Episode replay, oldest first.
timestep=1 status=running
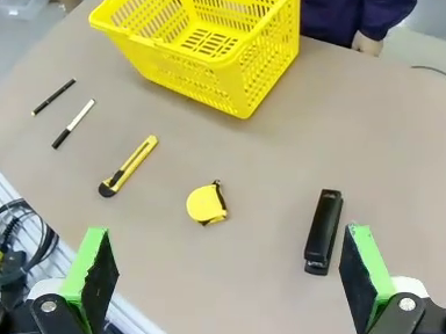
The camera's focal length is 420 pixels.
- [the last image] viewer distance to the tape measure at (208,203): 0.636 metres.
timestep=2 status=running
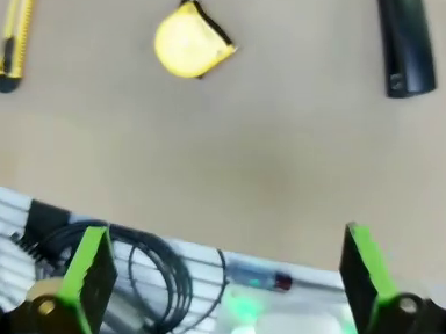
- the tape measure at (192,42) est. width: 0.058 metres.
